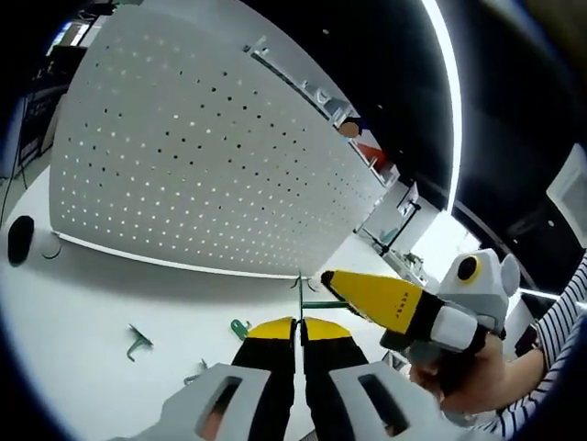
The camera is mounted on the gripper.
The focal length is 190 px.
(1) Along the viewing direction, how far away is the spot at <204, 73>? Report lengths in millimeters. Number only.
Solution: 164
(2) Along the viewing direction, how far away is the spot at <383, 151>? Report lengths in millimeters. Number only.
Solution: 4170
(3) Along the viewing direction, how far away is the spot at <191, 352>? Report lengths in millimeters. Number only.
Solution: 210
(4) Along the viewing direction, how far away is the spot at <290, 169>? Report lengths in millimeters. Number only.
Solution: 326
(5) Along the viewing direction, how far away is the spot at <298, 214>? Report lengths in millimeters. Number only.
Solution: 407
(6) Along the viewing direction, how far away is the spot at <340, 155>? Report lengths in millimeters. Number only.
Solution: 360
